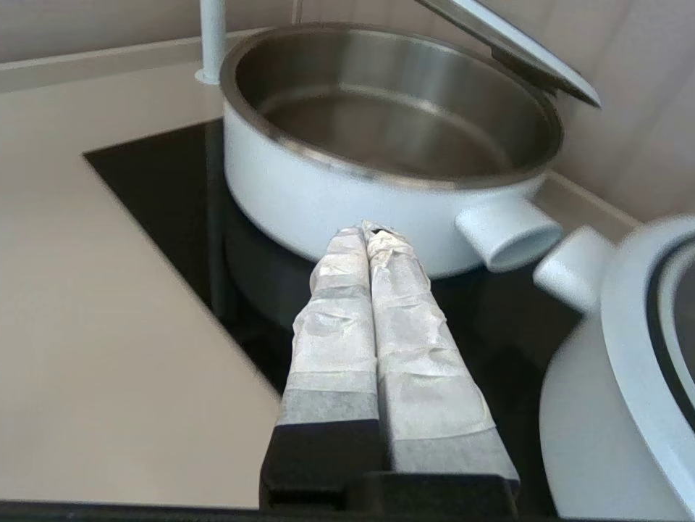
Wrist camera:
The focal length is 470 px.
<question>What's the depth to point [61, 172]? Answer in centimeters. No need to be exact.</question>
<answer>45 centimeters</answer>
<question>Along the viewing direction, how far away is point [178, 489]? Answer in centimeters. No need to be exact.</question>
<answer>27 centimeters</answer>
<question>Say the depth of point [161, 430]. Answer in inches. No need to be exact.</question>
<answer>11 inches</answer>
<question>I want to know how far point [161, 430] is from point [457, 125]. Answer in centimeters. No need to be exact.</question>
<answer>48 centimeters</answer>
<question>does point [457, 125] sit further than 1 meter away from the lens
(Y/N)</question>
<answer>N</answer>
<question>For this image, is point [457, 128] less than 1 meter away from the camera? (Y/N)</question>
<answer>Y</answer>
